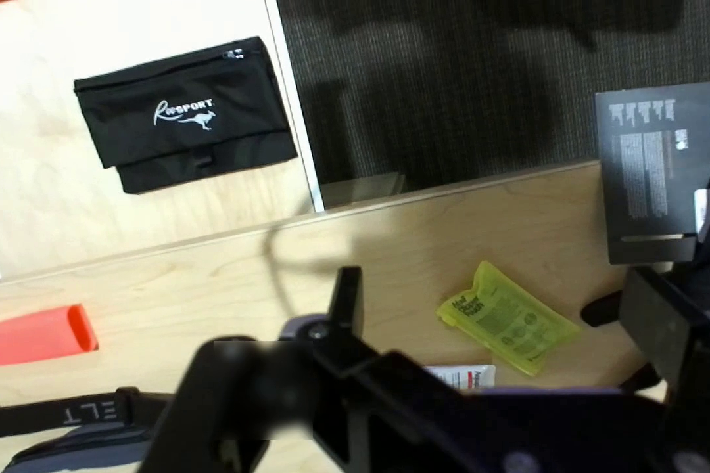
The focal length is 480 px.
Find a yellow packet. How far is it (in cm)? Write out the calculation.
Pixel: (494, 311)
Edges: (464, 291), (547, 350)
Size in the image = sqrt((547 - 464)^2 + (350 - 291)^2) = 102 px
True size ≈ 8.0 cm
Distance from the camera = focal length * true size / size in the image = 480 * 8.0 / 102 = 37.6 cm
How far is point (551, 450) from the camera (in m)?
0.074
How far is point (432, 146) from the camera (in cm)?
113.1
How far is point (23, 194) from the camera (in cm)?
46.1
